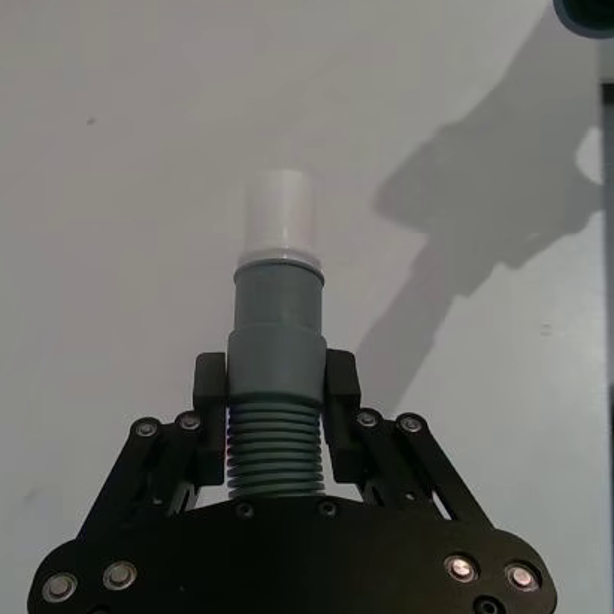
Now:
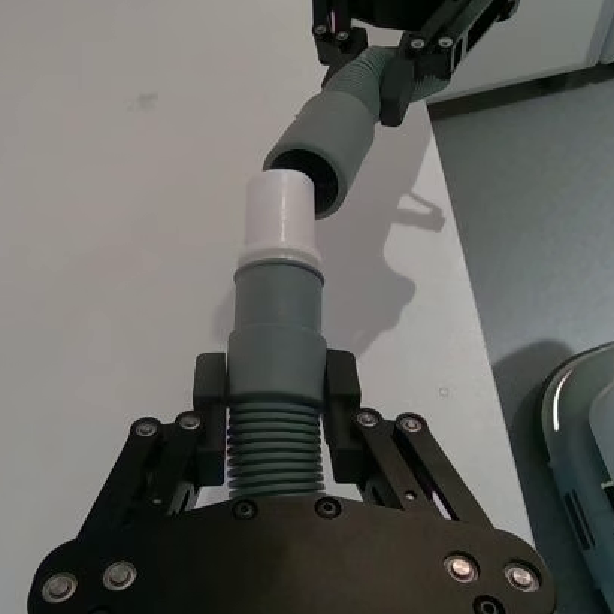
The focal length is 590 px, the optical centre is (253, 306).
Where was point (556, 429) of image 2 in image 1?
out of view
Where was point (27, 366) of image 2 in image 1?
[117, 222]
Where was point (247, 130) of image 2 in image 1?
[389, 34]
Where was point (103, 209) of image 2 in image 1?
[224, 87]
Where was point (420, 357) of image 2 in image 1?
[524, 296]
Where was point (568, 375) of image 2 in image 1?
out of view
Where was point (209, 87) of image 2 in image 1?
out of view
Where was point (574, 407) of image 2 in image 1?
out of view
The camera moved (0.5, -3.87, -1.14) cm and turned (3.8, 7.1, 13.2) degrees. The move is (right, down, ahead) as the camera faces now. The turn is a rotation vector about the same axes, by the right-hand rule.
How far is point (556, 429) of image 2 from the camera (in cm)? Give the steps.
In image 1: out of view, so can't triangulate
Estimated depth ≈ 87.1 cm
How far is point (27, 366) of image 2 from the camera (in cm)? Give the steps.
In image 1: (117, 222)
Lens distortion: small
Corrected for the turn = (117, 222) rotated by (-3.8, -7.1, -13.2) degrees = (27, 302)
Parallax in y = 302 - 366 = -64 px
Pixels from centre = 302 - 306 = -4 px
Depth = (focal length * move down - pixels from centre * move ahead) / parallax = (590 * (-3.87) - (-4) * (-1.14)) / (-64) = (-2283.3 - 4.56) / (-64) = -2287.86 / (-64) = 35.7 cm
